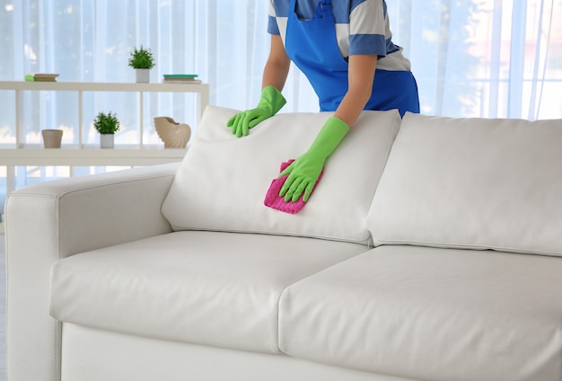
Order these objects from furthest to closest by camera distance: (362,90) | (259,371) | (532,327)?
(362,90), (259,371), (532,327)

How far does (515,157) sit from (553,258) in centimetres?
25

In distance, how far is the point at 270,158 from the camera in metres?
2.03

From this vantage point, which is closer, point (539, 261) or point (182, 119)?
point (539, 261)

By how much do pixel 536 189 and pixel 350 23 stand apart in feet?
2.26

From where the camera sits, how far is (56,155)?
3.57 m

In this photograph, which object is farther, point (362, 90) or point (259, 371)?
point (362, 90)

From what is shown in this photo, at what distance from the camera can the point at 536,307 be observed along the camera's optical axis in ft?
4.21

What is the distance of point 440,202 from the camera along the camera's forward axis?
5.81 feet

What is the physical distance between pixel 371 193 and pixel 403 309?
1.94ft

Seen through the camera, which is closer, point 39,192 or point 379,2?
point 39,192

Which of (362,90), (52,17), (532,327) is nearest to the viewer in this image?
(532,327)

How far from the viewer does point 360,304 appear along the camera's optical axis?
1384 millimetres

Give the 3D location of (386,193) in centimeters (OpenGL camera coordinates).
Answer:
(25, -1, -184)

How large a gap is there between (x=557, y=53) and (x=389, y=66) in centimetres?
250

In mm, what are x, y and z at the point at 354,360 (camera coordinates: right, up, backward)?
(128, -297, -1375)

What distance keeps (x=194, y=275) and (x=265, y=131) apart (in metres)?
0.64

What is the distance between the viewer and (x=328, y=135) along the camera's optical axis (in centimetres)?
193

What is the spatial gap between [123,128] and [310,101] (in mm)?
1117

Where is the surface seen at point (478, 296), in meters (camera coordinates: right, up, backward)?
(0.34, -0.18, -1.34)

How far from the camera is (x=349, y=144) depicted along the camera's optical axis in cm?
198

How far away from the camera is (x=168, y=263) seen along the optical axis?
1.63m

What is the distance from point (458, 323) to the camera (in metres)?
1.29
